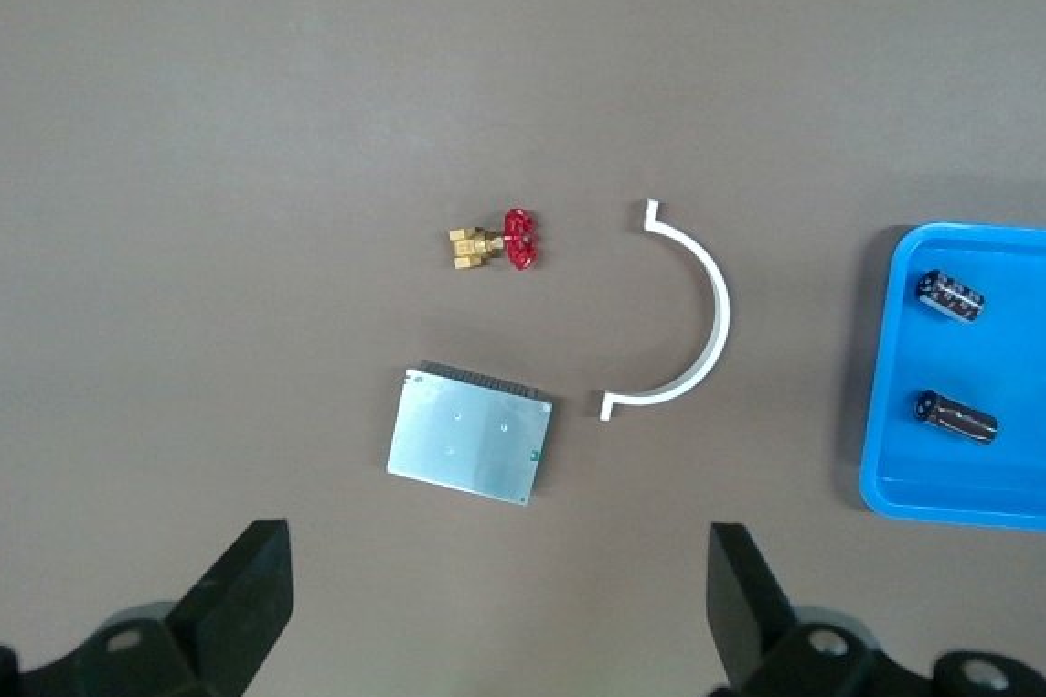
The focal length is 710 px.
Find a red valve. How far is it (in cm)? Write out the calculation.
Pixel: (520, 235)
Edges: (515, 208), (523, 268)
Span in the image = sqrt((523 - 515)**2 + (268 - 208)**2) = 61 px
True span ~ 5.0 cm
Distance = focal length * true span / span in the image = 710 * 5.0 / 61 = 58.2 cm
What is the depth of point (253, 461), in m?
0.672
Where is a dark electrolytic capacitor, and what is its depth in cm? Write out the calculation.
Pixel: (942, 412)
Edges: (916, 401), (995, 434)
Span in the image = sqrt((995 - 916)**2 + (434 - 401)**2) = 86 px
True span ~ 7.0 cm
Distance = focal length * true span / span in the image = 710 * 7.0 / 86 = 57.8 cm
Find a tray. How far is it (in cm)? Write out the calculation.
Pixel: (1035, 353)
Edges: (989, 525), (1012, 227)
Span in the image = sqrt((1012 - 989)**2 + (525 - 227)**2) = 299 px
True span ~ 26.3 cm
Distance = focal length * true span / span in the image = 710 * 26.3 / 299 = 62.5 cm
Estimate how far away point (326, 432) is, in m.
0.665
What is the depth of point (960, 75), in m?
0.595
